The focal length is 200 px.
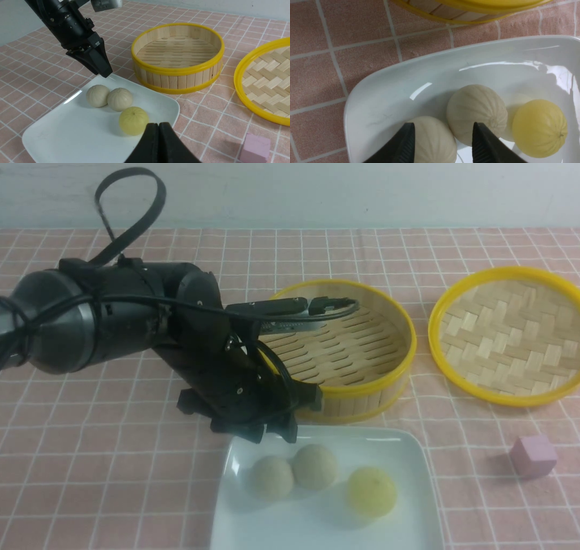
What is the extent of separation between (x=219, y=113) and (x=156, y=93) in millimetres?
131

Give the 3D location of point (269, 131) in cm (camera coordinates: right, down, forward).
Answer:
(21.3, 7.9, 34.8)

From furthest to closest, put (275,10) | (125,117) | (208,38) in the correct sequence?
(275,10) > (208,38) > (125,117)

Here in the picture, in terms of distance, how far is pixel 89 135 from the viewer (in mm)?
393

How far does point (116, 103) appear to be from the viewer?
1.362ft

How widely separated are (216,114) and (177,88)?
92 millimetres

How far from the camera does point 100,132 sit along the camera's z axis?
15.53 inches

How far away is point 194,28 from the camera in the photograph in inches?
20.89

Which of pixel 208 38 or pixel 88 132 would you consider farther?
pixel 208 38

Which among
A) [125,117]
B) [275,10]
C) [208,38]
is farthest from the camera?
[275,10]

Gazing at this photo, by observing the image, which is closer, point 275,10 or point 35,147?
point 35,147

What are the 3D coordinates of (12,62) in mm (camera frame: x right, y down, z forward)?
(-406, -69, 637)

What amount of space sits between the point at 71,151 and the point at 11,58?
452 mm

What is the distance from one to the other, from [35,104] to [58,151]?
0.160m

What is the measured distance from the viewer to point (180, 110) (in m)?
0.405

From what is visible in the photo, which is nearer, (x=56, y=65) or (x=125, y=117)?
(x=125, y=117)

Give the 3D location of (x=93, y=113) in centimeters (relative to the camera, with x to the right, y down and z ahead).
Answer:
(-10.6, 6.3, 43.1)

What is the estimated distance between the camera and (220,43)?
46.2 centimetres

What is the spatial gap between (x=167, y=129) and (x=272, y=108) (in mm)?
349

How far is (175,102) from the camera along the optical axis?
399mm

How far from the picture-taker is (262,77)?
1.372ft

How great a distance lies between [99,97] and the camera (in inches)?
16.95

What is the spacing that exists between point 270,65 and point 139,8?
54.2 centimetres
